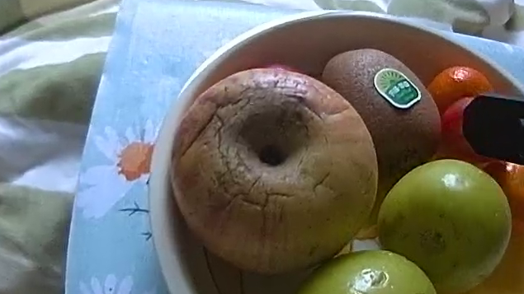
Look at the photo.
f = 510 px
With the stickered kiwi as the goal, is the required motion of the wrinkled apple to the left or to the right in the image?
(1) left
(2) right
2
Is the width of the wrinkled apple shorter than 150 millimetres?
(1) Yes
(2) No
1
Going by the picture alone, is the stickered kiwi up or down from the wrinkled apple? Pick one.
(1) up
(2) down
1
